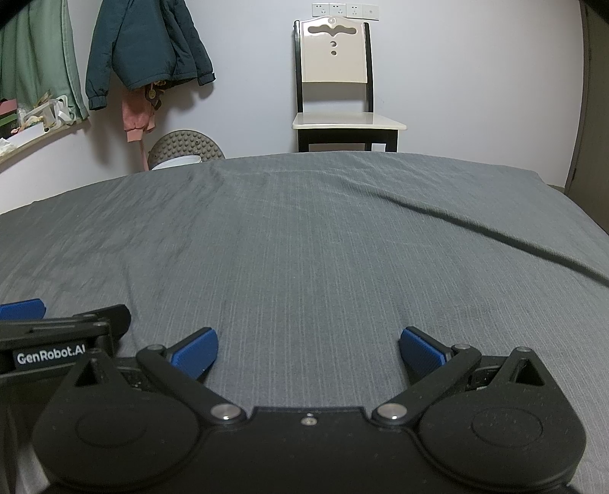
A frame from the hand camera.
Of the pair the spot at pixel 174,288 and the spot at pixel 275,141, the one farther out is the spot at pixel 275,141.
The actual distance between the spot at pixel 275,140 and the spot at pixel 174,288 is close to 1.43 m.
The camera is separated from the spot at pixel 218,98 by 1.27 m.
